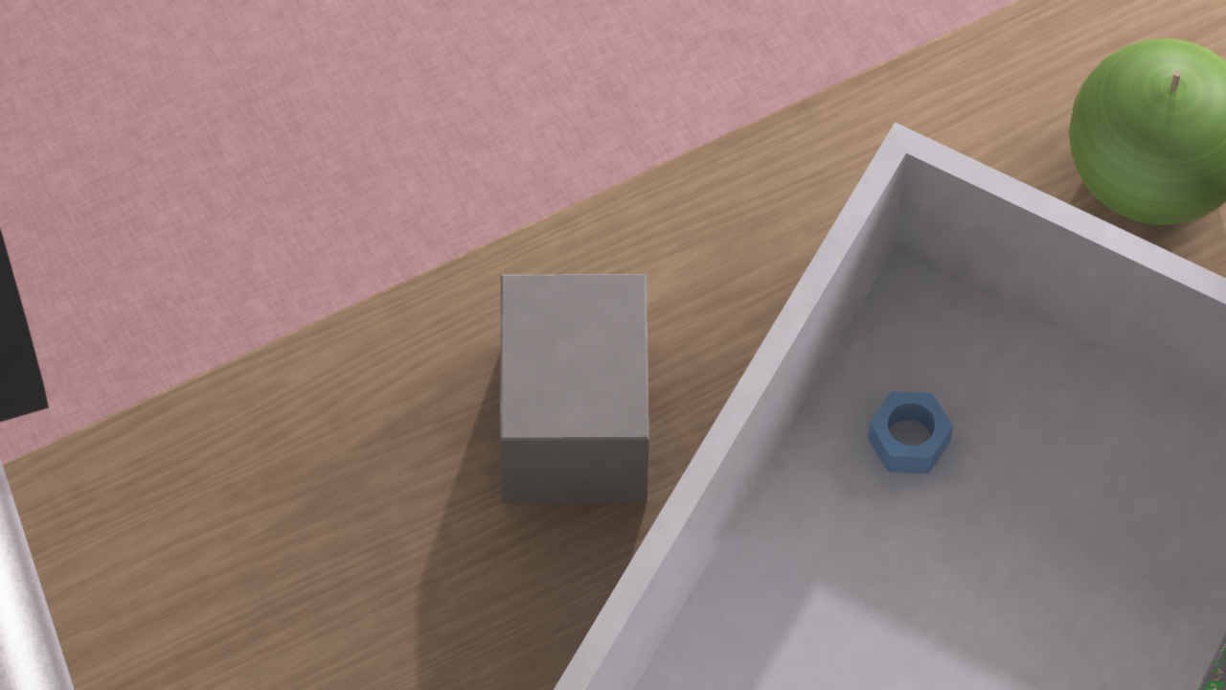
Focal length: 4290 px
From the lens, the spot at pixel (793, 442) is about 1.54m away.
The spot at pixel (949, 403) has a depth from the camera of 1.55m.
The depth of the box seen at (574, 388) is 1.49m.
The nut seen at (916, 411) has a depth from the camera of 1.54m.
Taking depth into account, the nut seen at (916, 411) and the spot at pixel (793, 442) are 0.05m apart.
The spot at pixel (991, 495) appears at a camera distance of 1.53m.
